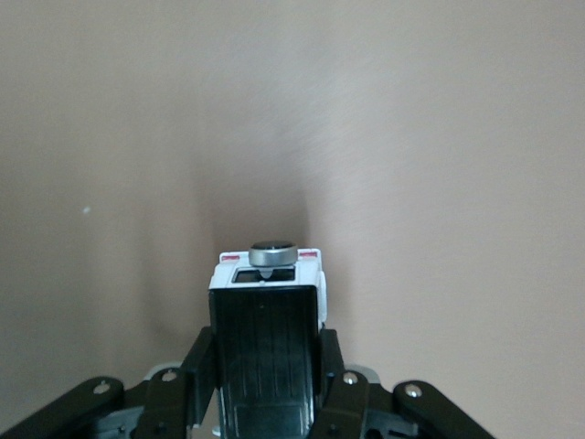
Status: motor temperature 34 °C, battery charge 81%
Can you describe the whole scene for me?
A black two-sided gripper is at the bottom of the view, with a white and black toy vehicle between its arms. Behind it is a plain beige surface with soft shadows and nothing else of note on it.
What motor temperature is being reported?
The reported motor temperature is 34 °C.
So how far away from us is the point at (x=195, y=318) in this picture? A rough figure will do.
I'd say 21 centimeters.
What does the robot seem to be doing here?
Gripping a toy vehicle
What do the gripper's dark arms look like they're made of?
They look like black plastic, joined with metal screws.
